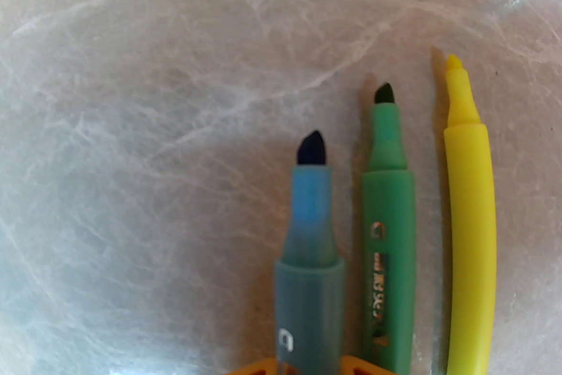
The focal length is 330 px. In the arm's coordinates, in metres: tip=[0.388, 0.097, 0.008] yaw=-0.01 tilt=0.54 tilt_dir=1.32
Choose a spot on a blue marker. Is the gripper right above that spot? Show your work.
Blue marker: pixel (309, 271)
Spot straight below the gripper: (307, 360)
Offset right in the image ≈ -0.004 m
Offset up in the image ≈ 0.034 m
Image right, in the arm's axes = (cos(yaw), sin(yaw)) = (cos(-0.01), sin(-0.01)) = (1.000, -0.010)
Image up, in the arm's axes = (-sin(yaw), cos(yaw)) = (0.010, 1.000)
Move = offset right * image right + offset up * image up = -0.004 * (1.000, -0.010) + 0.034 * (0.010, 1.000) = (-0.004, 0.034) m
Goal = tip + move = (0.388, 0.097) + (-0.004, 0.034) = (0.384, 0.131) m
Distance to move = sqrt((-0.004)^2 + 0.034^2) = 0.034 m
Lined up (within 0.02 m)? 0.034 >= 0.02, so no
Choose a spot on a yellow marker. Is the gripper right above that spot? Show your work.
Yellow marker: pixel (467, 144)
Spot straight below the gripper: (307, 360)
Offset right in the image ≈ 0.048 m
Offset up in the image ≈ 0.064 m
Image right, in the arm's axes = (cos(yaw), sin(yaw)) = (cos(-0.01), sin(-0.01)) = (1.000, -0.010)
Image up, in the arm's axes = (-sin(yaw), cos(yaw)) = (0.010, 1.000)
Move = offset right * image right + offset up * image up = 0.048 * (1.000, -0.010) + 0.064 * (0.010, 1.000) = (0.049, 0.064) m
Goal = tip + move = (0.388, 0.097) + (0.049, 0.064) = (0.437, 0.161) m
Distance to move = sqrt(0.049^2 + 0.064^2) = 0.081 m
Lined up (within 0.02 m)? 0.081 >= 0.02, so no
